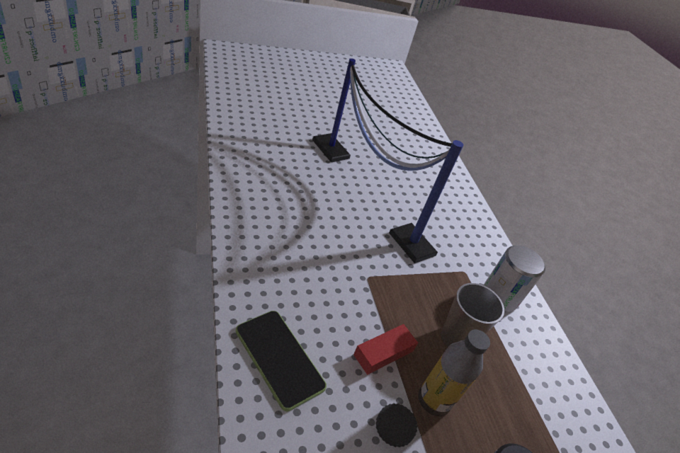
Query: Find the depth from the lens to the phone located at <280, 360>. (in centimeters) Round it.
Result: 74 cm
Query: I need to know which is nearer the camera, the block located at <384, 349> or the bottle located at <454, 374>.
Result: The bottle
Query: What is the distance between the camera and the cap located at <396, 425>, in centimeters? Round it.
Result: 70 cm
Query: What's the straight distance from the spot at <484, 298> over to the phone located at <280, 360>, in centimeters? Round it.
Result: 35 cm
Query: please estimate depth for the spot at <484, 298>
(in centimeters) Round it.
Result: 81 cm
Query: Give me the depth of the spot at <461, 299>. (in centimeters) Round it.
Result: 82 cm
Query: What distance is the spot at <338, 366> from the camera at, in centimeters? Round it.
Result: 76 cm
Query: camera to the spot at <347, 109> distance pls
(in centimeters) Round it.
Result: 131 cm
